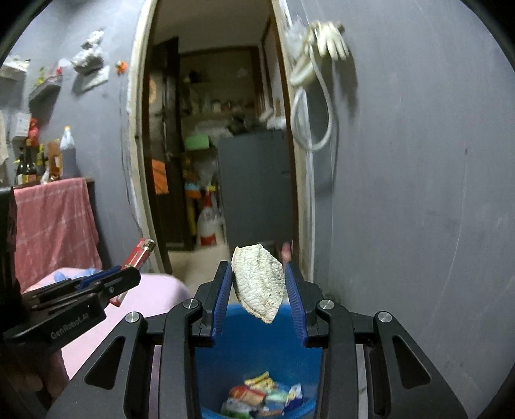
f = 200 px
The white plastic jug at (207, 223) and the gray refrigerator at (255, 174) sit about 76 centimeters from each other.
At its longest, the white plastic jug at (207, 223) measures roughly 34 centimeters.
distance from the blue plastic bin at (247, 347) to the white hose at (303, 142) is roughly 67 centimeters
